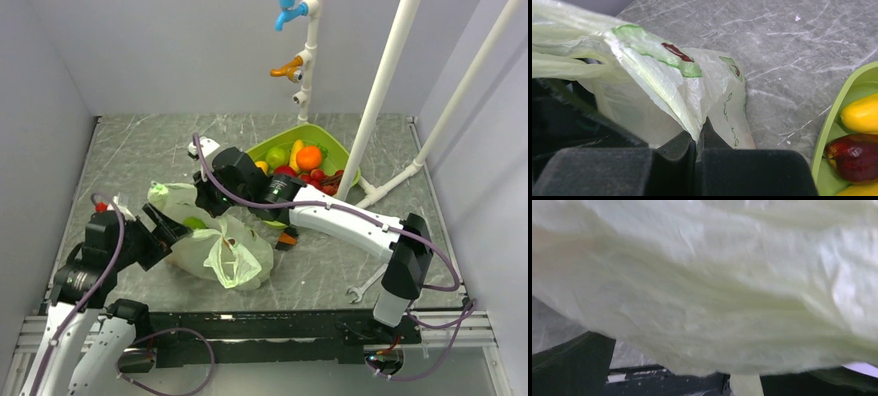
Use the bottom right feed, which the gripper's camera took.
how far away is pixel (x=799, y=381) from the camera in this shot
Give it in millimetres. Around 84mm.
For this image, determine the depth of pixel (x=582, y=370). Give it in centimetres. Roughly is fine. Around 10cm.
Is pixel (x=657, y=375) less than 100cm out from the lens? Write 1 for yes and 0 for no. 1
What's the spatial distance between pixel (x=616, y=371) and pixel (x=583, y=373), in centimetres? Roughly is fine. Around 26cm.
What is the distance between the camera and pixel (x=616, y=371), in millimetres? Around 343mm.
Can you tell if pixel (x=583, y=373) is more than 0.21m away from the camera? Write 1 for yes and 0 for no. 0
